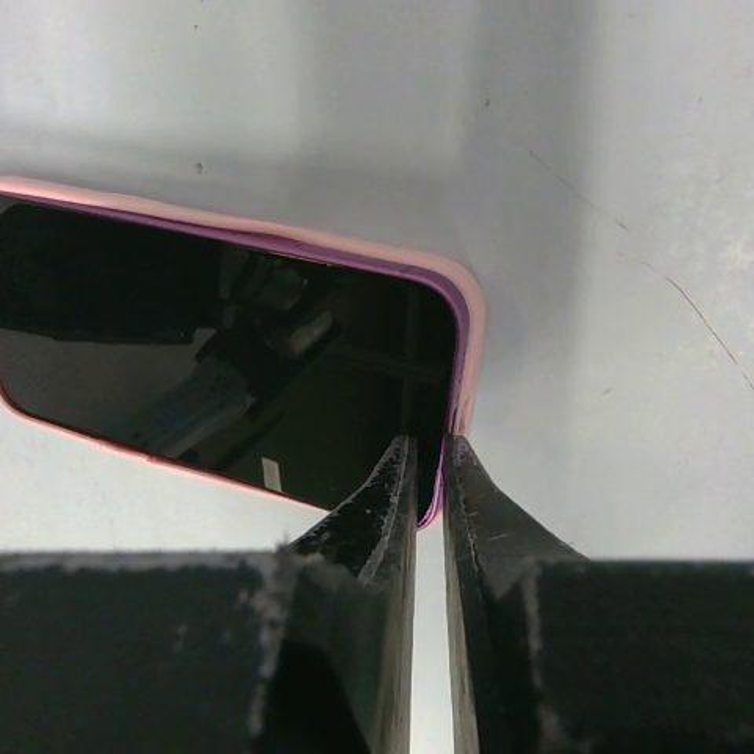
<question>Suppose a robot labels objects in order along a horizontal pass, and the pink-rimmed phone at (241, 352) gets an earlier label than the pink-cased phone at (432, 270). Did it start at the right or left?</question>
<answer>Left.</answer>
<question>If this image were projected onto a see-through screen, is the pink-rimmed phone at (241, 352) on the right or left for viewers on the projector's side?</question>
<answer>Left.</answer>
